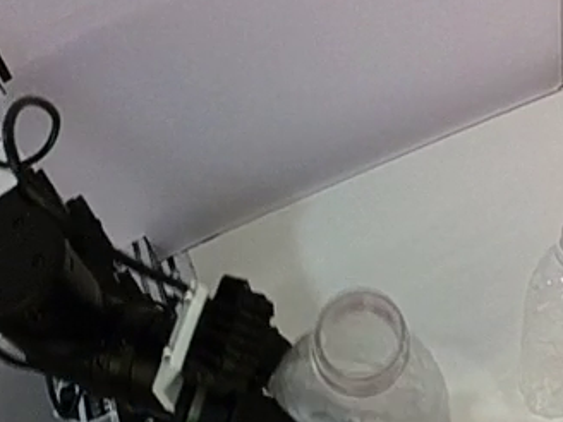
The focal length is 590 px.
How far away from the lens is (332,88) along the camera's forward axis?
76.8 centimetres

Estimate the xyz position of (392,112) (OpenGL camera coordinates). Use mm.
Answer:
(157, 142, -822)

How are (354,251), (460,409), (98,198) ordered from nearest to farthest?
(460,409) → (354,251) → (98,198)

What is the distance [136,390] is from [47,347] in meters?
0.052

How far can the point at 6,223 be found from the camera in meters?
0.256

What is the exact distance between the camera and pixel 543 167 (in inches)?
27.30

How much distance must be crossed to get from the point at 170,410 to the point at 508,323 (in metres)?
0.375

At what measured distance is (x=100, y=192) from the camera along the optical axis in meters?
0.724

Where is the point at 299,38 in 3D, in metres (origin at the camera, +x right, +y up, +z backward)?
(0.021, 0.216, -0.712)

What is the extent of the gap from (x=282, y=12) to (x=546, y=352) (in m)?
0.496

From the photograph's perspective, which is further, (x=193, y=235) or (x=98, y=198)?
(x=193, y=235)

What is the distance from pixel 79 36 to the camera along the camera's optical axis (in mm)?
615

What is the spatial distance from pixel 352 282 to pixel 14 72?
446 mm

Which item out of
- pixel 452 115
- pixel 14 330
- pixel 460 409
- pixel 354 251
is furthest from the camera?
pixel 452 115

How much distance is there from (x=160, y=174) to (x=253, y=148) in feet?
0.413

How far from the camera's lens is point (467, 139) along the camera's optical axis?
775mm

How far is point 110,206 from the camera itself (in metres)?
0.739

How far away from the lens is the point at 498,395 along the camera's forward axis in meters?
0.475

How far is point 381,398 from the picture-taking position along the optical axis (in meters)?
0.190

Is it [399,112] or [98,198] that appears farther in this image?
[399,112]

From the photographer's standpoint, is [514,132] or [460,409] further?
[514,132]

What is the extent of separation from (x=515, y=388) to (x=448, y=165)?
344mm

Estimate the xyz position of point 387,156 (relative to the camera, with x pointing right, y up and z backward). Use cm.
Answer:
(15.3, 7.9, -84.2)
